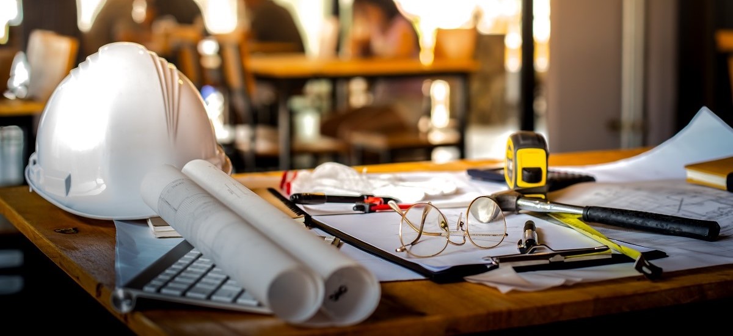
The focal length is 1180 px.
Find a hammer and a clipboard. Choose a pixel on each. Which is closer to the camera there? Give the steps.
Hammer: at (611, 215), depth: about 118.7 cm
Clipboard: at (453, 270), depth: about 102.6 cm
Comparison: 102.6 < 118.7
Closer to the camera: clipboard
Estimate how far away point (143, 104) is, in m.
1.24
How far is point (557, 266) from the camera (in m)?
1.04
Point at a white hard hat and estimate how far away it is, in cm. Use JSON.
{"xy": [118, 132], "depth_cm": 122.7}
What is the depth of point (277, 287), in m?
0.91
